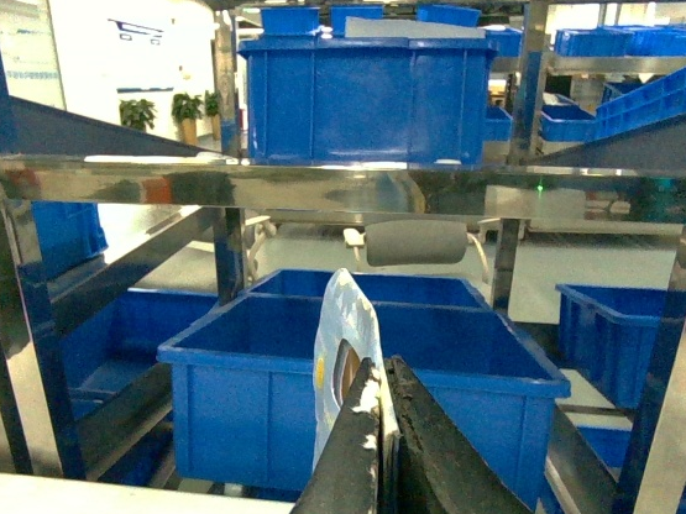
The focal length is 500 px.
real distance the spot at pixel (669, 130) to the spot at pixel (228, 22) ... 88.9 cm
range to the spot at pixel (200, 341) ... 68.4 cm
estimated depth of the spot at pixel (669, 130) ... 48.2 cm
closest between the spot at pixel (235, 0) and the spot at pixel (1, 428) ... the spot at pixel (1, 428)
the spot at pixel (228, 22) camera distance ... 106.1 cm
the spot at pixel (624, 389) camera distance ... 91.0 cm
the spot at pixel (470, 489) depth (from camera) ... 6.5 cm
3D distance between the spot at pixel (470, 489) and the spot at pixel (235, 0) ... 116.6 cm
